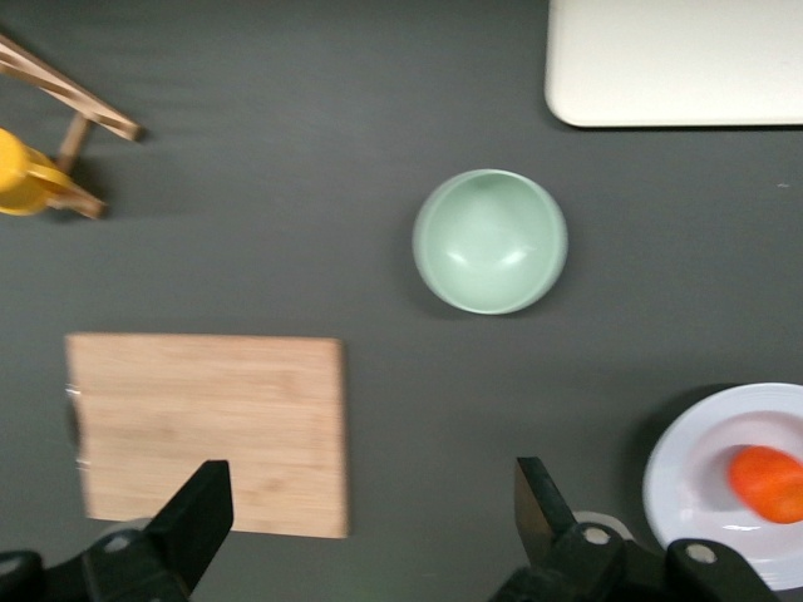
Distance from the fingertips to the pale green bowl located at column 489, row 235: 36.9 centimeters.
